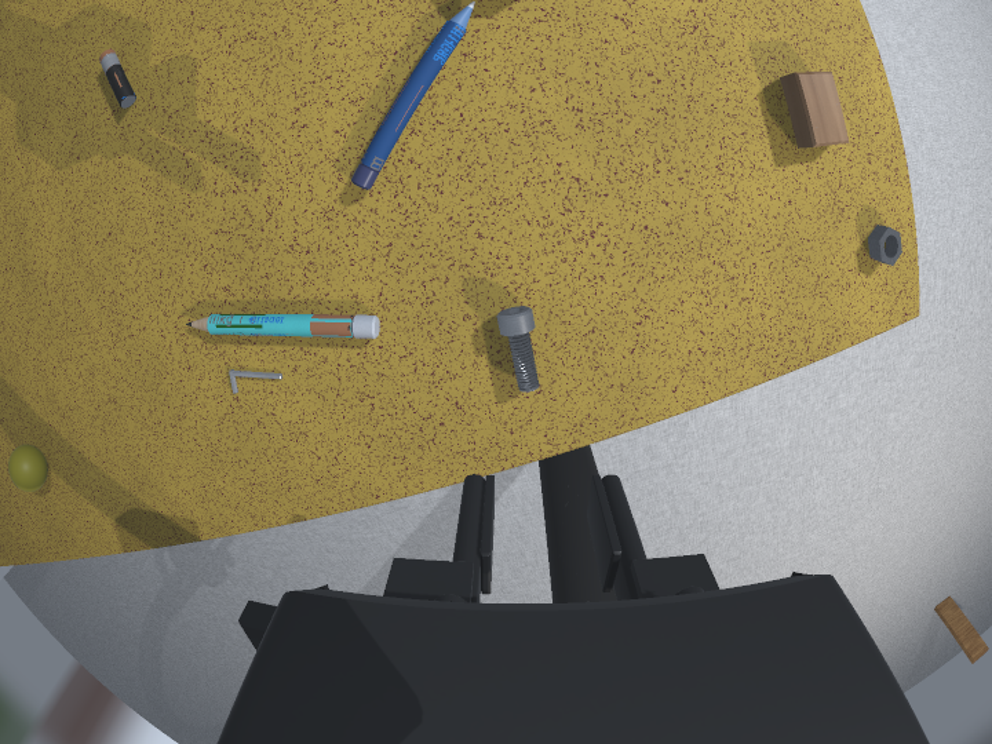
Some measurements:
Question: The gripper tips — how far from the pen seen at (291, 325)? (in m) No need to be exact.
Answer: 0.14 m.

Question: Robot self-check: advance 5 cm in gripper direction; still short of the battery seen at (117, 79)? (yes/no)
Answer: Yes.

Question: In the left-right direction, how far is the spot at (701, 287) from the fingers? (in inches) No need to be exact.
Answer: Right by 3 in.

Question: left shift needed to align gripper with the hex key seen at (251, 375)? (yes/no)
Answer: Yes.

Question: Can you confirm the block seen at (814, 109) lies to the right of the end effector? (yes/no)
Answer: Yes.

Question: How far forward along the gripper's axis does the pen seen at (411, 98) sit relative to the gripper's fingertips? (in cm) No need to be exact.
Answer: 9 cm.

